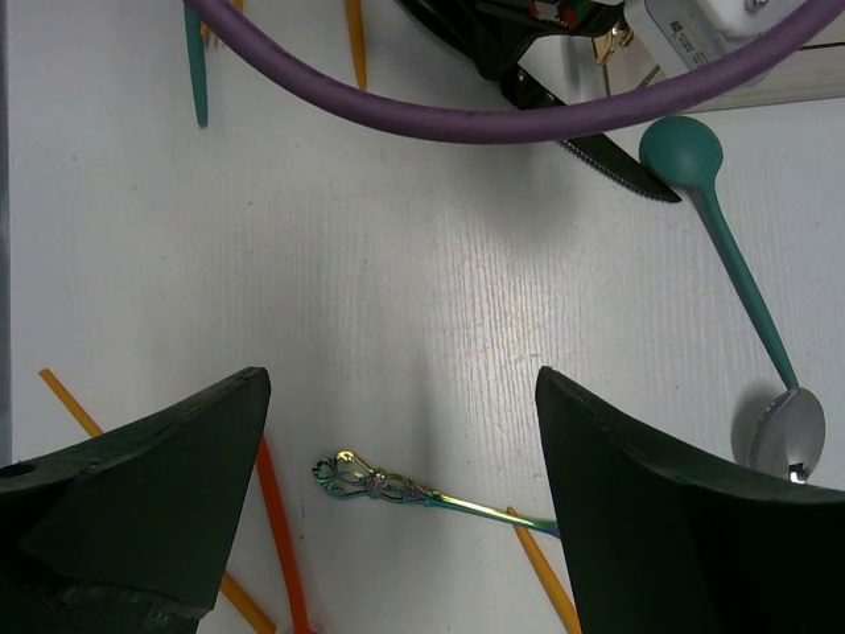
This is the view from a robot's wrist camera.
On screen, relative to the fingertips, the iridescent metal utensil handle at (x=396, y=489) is lower.
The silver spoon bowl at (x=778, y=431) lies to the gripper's right.
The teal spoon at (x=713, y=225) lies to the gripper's right.
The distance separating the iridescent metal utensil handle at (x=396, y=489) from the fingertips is 14.8 centimetres.
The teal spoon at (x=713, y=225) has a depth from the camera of 29.0 centimetres.
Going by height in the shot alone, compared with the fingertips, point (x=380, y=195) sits higher.
